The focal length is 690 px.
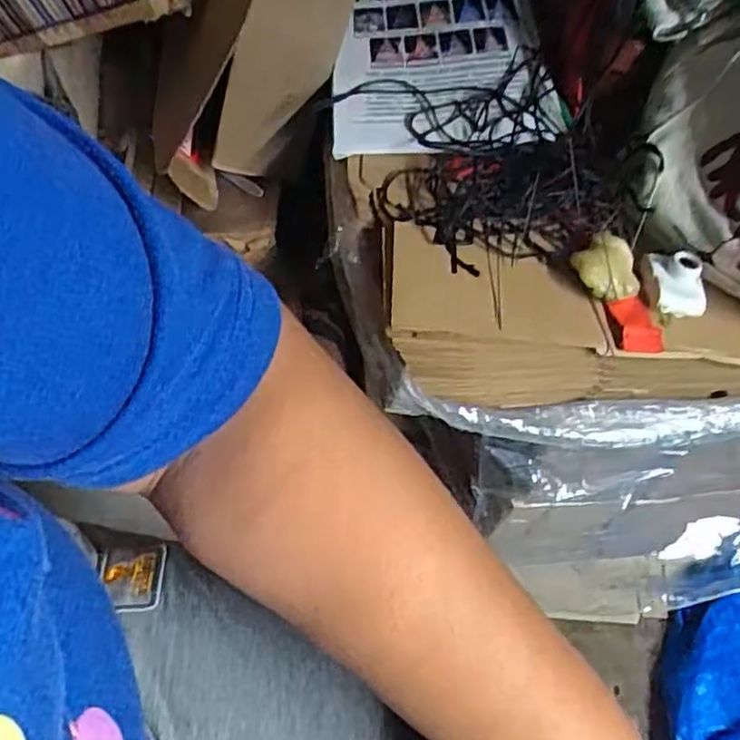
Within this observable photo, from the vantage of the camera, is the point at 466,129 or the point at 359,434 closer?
the point at 359,434

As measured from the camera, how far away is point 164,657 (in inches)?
12.28

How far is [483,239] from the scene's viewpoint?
43.3 centimetres

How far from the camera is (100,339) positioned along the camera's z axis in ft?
0.600

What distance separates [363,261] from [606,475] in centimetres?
20.9

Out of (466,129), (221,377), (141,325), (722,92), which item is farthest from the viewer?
(466,129)

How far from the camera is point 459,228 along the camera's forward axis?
433 millimetres

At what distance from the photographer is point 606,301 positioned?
1.336 ft

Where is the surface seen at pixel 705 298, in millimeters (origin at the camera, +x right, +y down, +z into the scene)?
(197, -42, 408)

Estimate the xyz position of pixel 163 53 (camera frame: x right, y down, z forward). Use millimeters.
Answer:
(-153, -235, 515)

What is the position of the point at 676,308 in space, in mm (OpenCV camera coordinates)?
(180, -36, 407)

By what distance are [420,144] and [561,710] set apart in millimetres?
356

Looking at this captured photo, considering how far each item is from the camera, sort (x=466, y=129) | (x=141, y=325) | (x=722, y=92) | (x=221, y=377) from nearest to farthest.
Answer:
1. (x=141, y=325)
2. (x=221, y=377)
3. (x=722, y=92)
4. (x=466, y=129)

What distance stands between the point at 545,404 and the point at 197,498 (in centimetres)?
25.5

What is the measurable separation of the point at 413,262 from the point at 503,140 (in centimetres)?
10.6

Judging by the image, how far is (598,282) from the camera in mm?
403

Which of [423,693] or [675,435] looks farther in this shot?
[675,435]

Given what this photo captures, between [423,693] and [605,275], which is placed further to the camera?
[605,275]

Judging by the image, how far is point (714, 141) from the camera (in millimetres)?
395

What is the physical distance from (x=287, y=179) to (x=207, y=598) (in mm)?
349

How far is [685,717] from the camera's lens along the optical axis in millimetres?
679

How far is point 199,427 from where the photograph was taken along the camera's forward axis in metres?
0.215

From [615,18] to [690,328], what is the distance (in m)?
0.202
